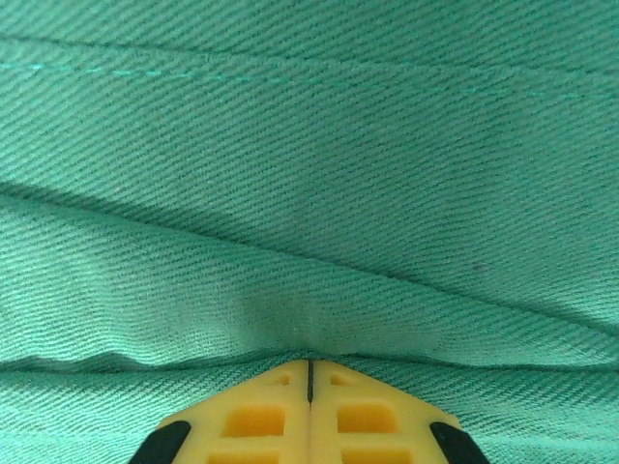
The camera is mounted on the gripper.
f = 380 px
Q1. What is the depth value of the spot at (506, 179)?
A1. 2.9 inches from the camera.

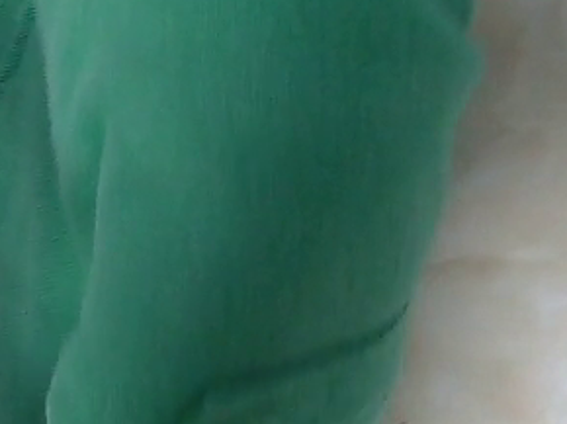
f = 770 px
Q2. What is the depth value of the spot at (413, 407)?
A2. 7.7 inches from the camera.

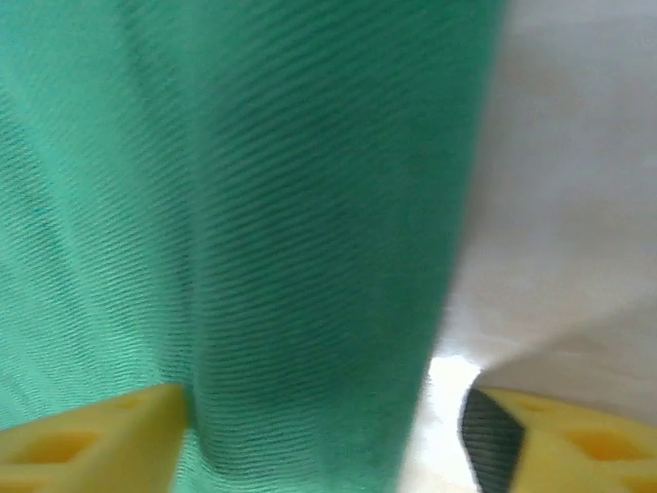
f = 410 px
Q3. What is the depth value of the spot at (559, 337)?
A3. 3.1 inches from the camera.

